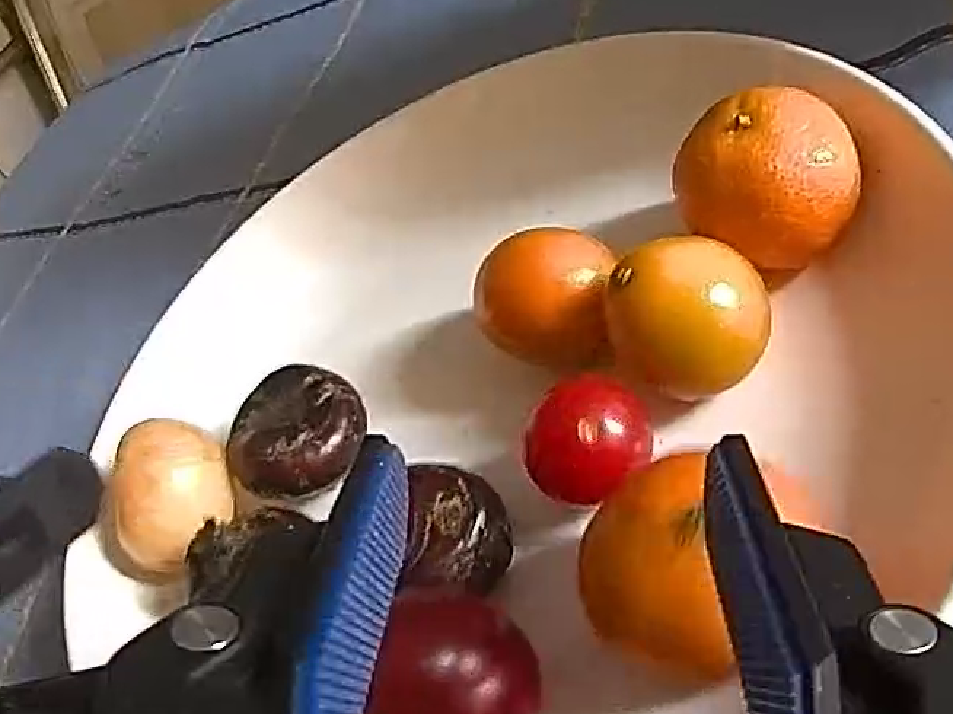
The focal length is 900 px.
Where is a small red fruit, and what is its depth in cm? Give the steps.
Pixel: (589, 434)
Opposite edges: (532, 480), (636, 396)
Apparent span = sqrt((636 - 532)^2 + (480 - 396)^2) = 134 px
Physical span ≈ 2.9 cm
Depth = focal length * physical span / apparent span = 900 * 2.9 / 134 = 19.5 cm
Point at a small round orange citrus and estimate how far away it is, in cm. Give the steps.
Pixel: (767, 171)
Opposite edges: (694, 128), (850, 216)
Apparent span = sqrt((850 - 694)^2 + (216 - 128)^2) = 179 px
Physical span ≈ 4.3 cm
Depth = focal length * physical span / apparent span = 900 * 4.3 / 179 = 21.6 cm
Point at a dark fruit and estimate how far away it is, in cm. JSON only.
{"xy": [297, 434], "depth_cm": 22.2}
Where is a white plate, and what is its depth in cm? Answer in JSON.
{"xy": [888, 388], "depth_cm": 18.5}
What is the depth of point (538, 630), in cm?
18.3
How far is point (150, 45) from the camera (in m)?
0.618
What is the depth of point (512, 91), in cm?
29.9
